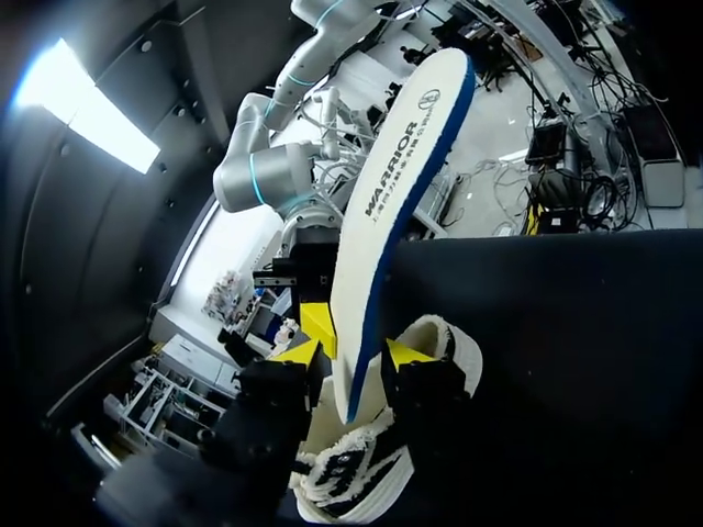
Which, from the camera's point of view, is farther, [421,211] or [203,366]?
[203,366]

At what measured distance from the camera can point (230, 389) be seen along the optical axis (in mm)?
3078

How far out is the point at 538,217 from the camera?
2.690 ft

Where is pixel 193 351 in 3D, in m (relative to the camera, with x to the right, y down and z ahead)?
(-2.907, 1.706, 3.236)

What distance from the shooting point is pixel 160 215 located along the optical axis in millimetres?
3036

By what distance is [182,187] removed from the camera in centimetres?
328.7

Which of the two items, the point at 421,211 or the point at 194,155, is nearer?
the point at 421,211

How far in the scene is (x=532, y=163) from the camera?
684 mm

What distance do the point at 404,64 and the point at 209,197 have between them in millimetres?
5189

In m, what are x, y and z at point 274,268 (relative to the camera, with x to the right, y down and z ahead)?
(-0.078, 0.010, 0.217)

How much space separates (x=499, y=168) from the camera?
1.43 m

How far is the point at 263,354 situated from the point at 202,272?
2160 mm

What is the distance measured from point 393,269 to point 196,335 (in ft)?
15.44

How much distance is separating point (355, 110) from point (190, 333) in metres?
4.53

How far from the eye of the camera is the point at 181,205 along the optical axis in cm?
349.3

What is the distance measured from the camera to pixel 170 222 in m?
3.37

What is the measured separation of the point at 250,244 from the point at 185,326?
220.0 centimetres

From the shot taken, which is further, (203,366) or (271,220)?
(271,220)

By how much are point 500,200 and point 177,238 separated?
5.16 m

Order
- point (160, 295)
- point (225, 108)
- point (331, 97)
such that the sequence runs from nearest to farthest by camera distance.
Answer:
point (331, 97) → point (225, 108) → point (160, 295)

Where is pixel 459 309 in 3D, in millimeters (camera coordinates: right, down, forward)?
(107, 51, 214)

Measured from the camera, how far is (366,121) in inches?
60.28

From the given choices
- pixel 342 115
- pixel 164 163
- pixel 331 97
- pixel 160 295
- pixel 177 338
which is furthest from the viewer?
pixel 160 295
